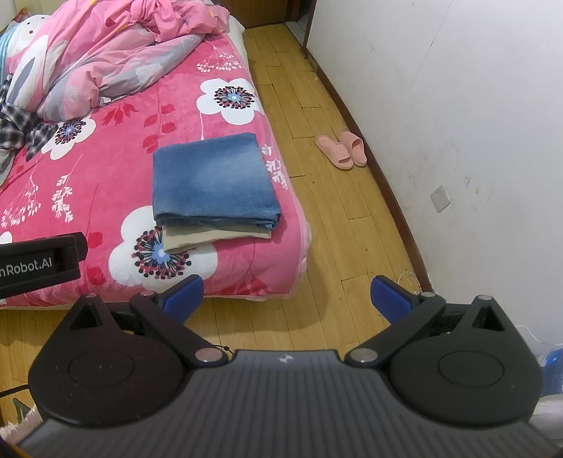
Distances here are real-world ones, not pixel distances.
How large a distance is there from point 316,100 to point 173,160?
4.441 ft

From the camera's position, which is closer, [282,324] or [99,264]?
[99,264]

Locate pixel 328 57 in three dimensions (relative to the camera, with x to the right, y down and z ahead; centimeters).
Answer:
(31.5, -112.9, 155.6)

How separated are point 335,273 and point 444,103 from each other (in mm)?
800

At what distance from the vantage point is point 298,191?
3.973 feet

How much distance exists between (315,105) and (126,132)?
1.214 metres

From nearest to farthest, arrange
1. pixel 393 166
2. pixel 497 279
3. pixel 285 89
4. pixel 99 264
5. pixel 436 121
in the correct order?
pixel 99 264
pixel 497 279
pixel 436 121
pixel 393 166
pixel 285 89

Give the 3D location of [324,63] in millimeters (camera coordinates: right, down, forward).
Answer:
(299, -1124, 1641)

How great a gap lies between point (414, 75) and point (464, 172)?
0.455 meters

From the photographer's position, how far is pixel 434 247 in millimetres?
981

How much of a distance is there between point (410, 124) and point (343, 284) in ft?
2.419

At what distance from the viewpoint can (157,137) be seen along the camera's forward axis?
25.51 inches

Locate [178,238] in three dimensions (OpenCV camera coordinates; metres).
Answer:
(-0.198, 0.034, 0.477)

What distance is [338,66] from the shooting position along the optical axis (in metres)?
1.462

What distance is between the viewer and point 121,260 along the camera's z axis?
1.566 ft

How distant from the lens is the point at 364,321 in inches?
38.10

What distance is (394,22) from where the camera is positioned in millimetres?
854

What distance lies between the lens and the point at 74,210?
519mm

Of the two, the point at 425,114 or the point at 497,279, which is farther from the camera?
the point at 425,114

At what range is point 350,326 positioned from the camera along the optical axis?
95.2 cm

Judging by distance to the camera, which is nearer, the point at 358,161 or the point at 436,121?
the point at 436,121

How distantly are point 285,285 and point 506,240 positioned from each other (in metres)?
0.712

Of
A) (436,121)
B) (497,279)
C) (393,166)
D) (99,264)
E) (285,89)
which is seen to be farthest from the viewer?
(285,89)
